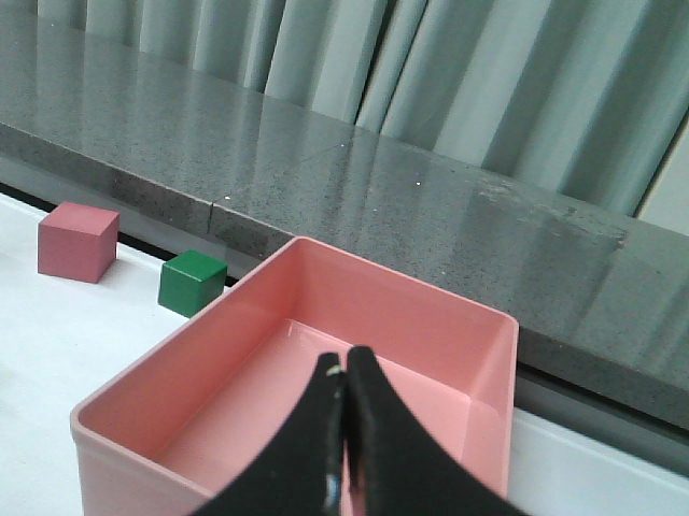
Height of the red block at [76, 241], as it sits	6.0 cm
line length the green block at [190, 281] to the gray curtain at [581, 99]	87.4 cm
